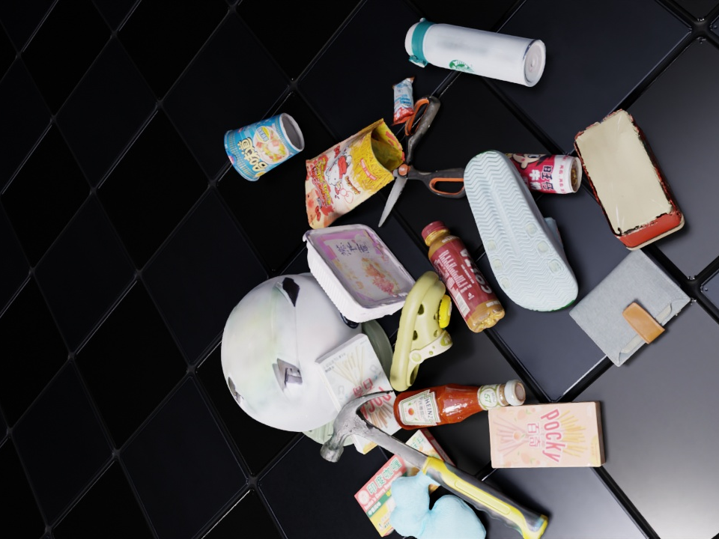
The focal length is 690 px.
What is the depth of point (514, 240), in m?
0.93
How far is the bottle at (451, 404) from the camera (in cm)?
97.5
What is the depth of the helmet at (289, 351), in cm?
106.0
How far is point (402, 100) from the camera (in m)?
1.10
